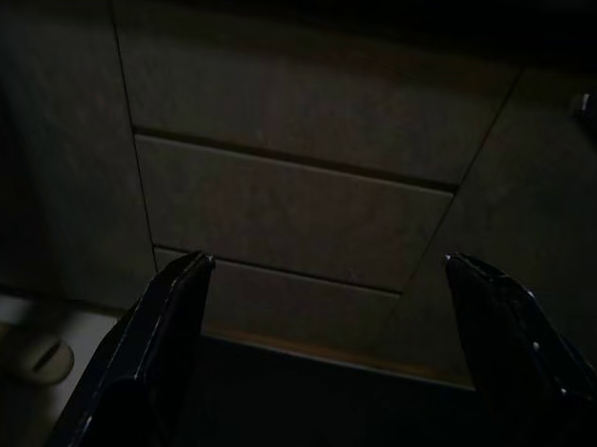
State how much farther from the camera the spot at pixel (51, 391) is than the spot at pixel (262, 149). around 0.28 m
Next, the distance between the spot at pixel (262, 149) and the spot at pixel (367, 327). around 0.45 m
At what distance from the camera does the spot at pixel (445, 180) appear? around 0.54 m
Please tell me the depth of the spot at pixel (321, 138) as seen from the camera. around 0.52 m
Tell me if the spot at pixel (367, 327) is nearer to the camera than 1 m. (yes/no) yes
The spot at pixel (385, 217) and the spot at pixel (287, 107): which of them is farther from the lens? the spot at pixel (385, 217)
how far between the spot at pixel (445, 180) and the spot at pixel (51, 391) around 0.89 m
